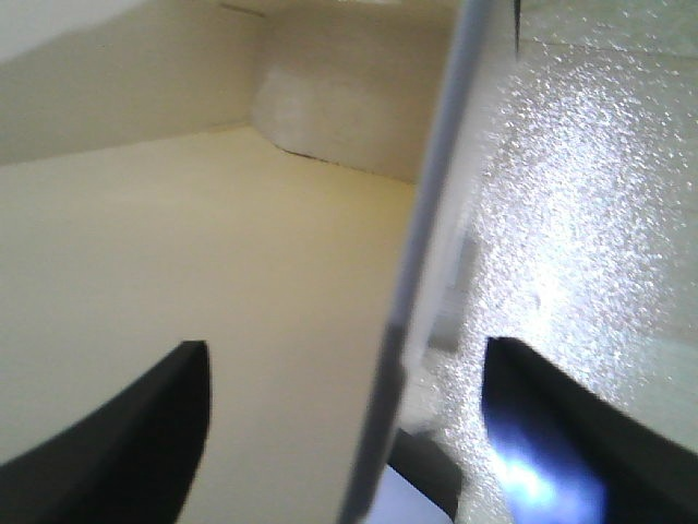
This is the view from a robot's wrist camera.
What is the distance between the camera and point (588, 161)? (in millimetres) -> 548 millimetres
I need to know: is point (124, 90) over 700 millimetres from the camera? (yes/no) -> No
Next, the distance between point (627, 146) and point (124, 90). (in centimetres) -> 46.4 centimetres
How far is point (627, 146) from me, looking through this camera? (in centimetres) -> 53.8 centimetres
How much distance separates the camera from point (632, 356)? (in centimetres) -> 60.3 centimetres
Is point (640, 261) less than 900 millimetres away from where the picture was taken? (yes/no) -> Yes
